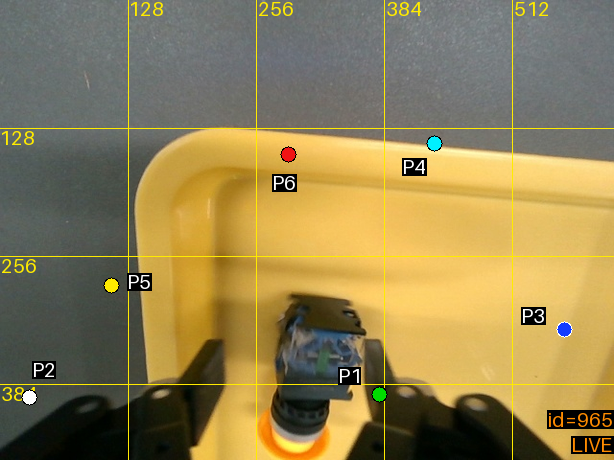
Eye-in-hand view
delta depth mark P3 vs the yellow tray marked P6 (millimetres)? 59 mm.
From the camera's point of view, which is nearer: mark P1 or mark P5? Mark P1.
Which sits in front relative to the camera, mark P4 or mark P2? Mark P4.
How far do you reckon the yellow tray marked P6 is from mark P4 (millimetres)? 73 mm.
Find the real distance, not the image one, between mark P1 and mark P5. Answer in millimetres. 149 mm.
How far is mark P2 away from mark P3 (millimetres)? 307 mm.
